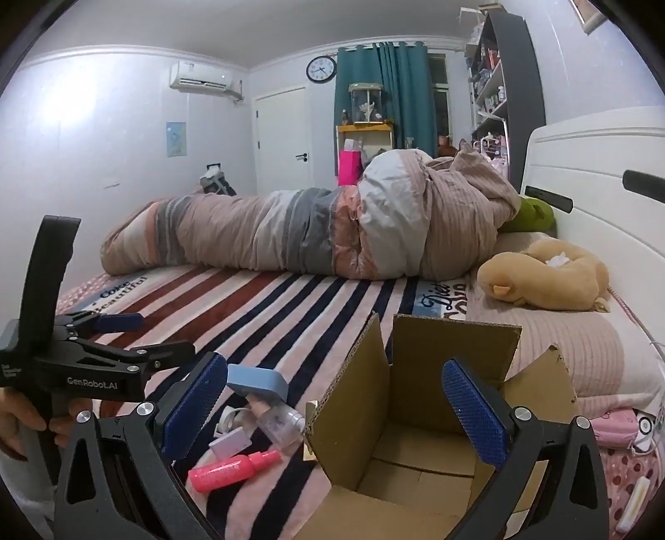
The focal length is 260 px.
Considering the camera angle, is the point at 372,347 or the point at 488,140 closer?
the point at 372,347

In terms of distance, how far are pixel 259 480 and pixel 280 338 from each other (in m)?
0.296

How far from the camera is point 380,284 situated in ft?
2.331

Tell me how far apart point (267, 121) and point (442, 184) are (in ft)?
11.216

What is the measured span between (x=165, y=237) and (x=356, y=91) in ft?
8.684

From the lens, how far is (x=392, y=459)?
253 mm

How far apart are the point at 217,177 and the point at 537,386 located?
2.885 metres

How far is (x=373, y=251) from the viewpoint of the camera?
65.5 centimetres

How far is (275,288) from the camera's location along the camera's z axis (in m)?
0.710

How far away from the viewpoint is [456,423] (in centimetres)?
25.8

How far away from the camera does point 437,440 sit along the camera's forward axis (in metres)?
0.265

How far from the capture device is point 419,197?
55.8cm

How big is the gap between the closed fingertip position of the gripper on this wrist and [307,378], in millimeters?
298

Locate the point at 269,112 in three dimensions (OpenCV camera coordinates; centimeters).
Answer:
(-88.0, -241.3, 294.9)

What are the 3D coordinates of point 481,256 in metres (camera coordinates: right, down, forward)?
(0.398, -0.071, 0.595)

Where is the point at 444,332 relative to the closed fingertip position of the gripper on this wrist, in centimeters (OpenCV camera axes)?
(10.6, 1.0, 9.6)

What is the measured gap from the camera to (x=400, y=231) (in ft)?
1.946

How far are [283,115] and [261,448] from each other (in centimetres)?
369.4

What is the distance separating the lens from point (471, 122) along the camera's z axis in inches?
84.57

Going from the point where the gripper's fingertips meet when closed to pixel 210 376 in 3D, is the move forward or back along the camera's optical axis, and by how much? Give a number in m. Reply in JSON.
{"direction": "back", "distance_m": 0.039}

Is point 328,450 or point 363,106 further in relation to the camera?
point 363,106

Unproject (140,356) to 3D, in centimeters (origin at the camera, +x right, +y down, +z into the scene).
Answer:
(-12.0, 4.6, 12.2)

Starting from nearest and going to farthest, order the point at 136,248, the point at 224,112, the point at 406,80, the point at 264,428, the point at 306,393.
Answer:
the point at 264,428
the point at 306,393
the point at 136,248
the point at 406,80
the point at 224,112

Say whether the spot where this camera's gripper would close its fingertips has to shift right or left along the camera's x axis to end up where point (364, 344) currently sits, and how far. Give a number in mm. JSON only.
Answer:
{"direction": "right", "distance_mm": 27}

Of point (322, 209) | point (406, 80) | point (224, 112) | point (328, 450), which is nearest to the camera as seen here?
point (328, 450)

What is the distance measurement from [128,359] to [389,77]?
3.267 metres

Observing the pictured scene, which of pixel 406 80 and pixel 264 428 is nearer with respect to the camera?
pixel 264 428
